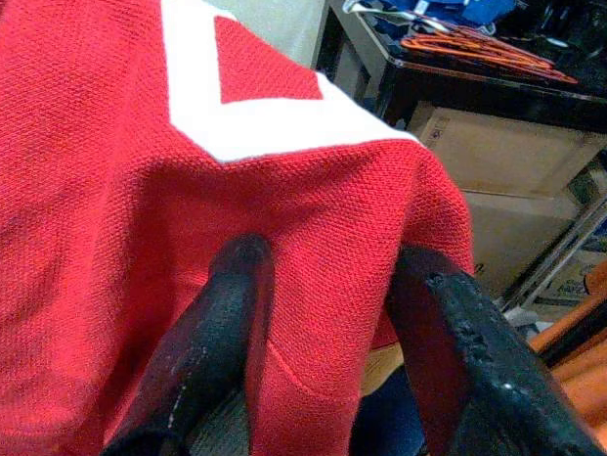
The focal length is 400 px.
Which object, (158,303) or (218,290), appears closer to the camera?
(218,290)

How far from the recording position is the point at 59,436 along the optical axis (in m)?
0.118

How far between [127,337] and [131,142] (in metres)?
0.059

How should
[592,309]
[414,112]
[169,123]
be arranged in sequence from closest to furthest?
[169,123]
[592,309]
[414,112]

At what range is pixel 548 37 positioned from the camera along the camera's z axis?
91.7cm

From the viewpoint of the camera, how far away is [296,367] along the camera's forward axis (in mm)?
100

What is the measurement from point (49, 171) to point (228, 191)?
4.5 centimetres

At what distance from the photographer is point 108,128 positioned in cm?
9.4

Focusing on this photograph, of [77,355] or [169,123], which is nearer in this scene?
[169,123]

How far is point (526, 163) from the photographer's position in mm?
930

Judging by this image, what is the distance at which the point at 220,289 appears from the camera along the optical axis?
0.239 feet

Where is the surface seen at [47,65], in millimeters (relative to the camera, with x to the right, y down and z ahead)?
(-60, -38, 91)

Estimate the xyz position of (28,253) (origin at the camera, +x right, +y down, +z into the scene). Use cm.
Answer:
(-7.1, 0.7, 10.1)

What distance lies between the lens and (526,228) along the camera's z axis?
989mm

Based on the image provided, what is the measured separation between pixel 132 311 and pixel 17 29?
0.074m

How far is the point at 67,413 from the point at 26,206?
62mm

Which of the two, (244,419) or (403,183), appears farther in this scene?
(403,183)

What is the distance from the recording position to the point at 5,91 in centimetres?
9.0

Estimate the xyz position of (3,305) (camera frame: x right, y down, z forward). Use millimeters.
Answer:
(-79, 20, 104)

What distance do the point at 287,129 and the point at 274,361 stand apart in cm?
6.0

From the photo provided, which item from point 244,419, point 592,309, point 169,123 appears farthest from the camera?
point 592,309

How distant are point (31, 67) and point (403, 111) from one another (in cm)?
79.2

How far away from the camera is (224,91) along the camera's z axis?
90mm
